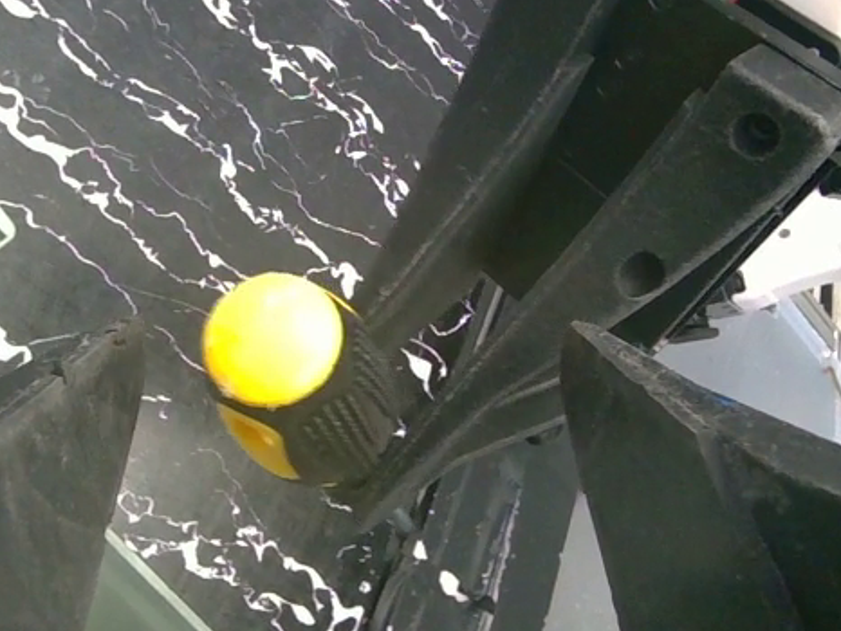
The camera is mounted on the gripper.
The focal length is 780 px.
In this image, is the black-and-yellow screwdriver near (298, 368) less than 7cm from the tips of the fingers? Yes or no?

yes

